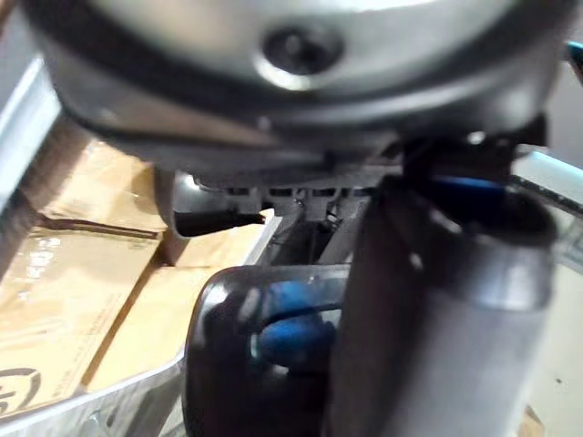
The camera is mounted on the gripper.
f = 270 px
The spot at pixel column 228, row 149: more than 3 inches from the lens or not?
no
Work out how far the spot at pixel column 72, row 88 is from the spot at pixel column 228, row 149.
Around 1.1 inches.
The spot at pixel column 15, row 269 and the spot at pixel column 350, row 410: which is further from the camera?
The spot at pixel column 15, row 269, I'd say.
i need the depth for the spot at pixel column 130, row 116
About 1.9 inches.
